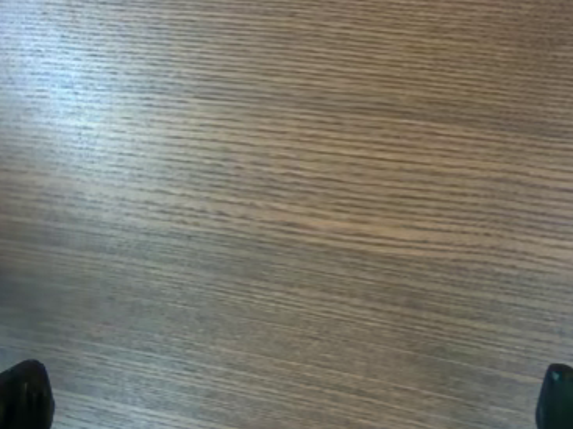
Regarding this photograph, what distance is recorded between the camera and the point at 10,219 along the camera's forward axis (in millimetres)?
223

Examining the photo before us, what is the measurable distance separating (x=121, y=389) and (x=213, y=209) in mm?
90

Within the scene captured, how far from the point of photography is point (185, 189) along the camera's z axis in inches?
8.15

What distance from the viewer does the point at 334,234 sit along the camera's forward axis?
0.20 m

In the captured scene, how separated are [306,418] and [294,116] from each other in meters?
0.12

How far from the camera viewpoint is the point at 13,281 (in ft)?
0.74

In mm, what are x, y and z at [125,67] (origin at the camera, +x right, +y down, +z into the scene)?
(-66, -60, 206)

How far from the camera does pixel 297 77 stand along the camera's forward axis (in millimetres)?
194

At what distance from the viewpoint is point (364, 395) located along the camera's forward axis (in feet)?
0.67

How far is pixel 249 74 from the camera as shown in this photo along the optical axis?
198 mm

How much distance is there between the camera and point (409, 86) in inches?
7.38

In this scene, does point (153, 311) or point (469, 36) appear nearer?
point (469, 36)

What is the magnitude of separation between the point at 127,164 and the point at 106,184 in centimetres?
1.3

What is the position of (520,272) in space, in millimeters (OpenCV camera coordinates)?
(87, 21, 187)

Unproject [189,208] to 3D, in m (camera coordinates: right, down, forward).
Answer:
(-0.039, -0.003, 0.208)

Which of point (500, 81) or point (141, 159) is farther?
point (141, 159)

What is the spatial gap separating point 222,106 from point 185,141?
21 millimetres

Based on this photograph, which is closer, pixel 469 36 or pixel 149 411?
pixel 469 36

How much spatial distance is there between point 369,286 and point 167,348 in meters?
0.09

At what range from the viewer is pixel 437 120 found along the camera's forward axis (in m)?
0.19

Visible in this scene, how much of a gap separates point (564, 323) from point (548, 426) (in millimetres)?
110
